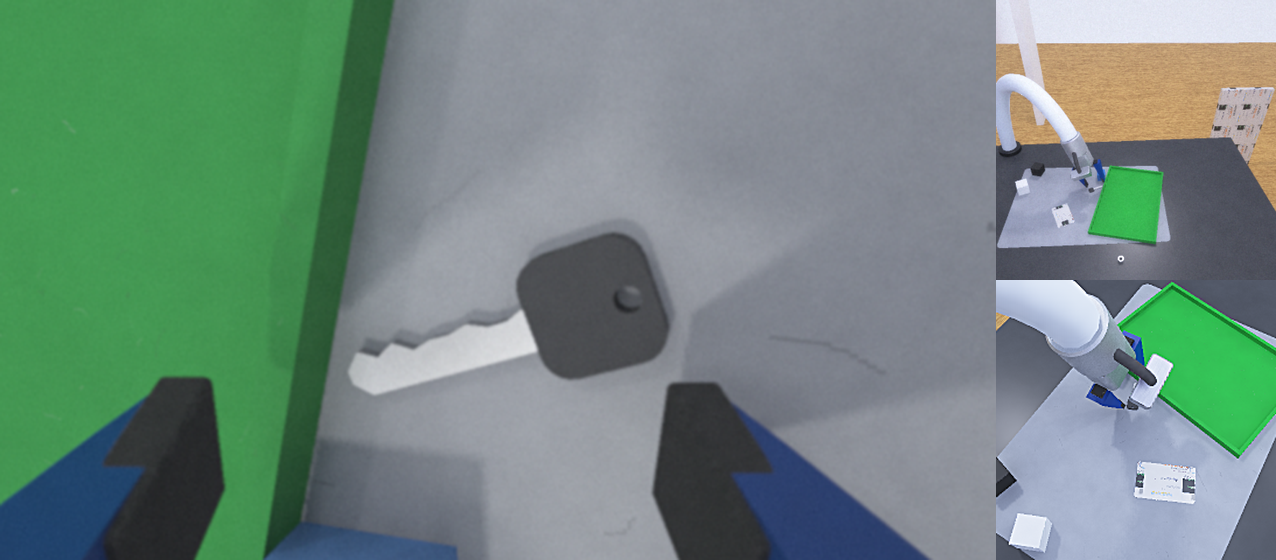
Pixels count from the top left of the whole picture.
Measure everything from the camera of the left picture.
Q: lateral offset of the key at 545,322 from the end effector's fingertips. Right: 1.5 cm
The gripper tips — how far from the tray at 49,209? 8.8 cm
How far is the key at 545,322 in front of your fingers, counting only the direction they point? 1.4 cm
